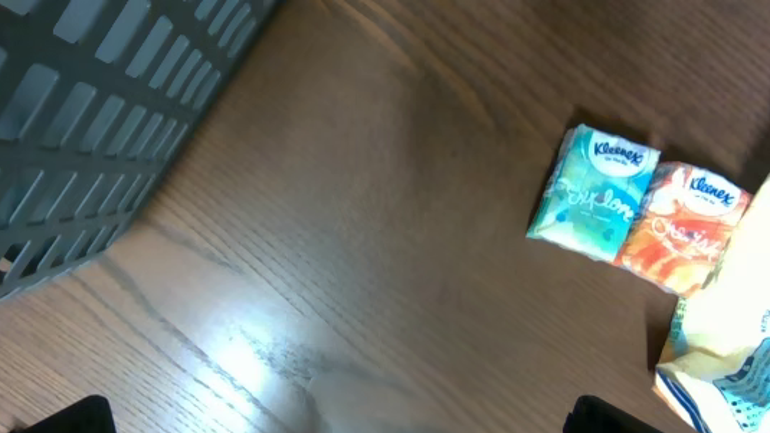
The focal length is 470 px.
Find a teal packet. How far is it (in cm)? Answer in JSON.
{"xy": [606, 166], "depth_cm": 28.1}
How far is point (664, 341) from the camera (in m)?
0.32
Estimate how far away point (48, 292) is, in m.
0.34
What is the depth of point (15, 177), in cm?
16.0
